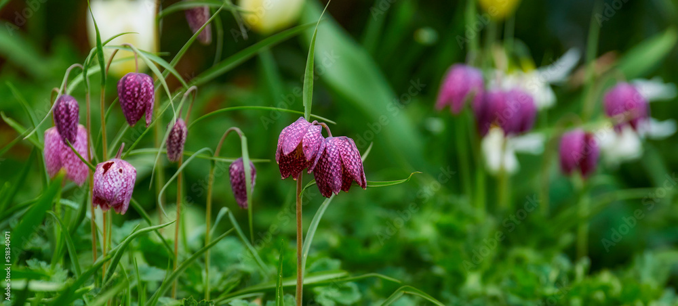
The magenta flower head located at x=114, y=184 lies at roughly fifty-five centimetres from the camera.
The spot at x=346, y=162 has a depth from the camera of fifty-five centimetres.
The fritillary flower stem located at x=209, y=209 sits sixty-six centimetres from the camera.
